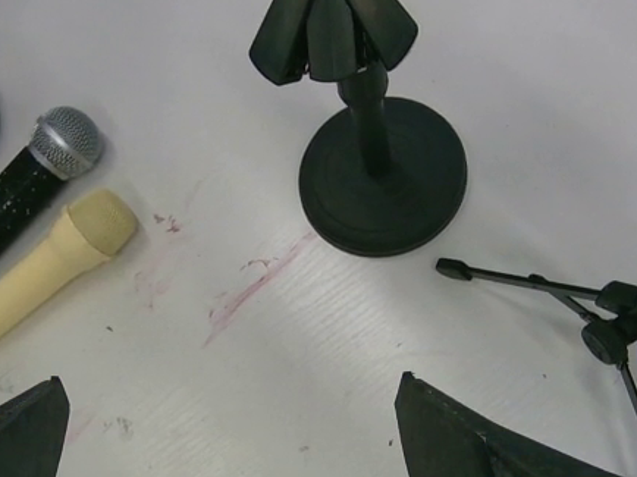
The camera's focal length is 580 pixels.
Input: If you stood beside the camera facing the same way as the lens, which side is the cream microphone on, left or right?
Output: left
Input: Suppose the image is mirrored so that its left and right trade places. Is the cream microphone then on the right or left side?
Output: right
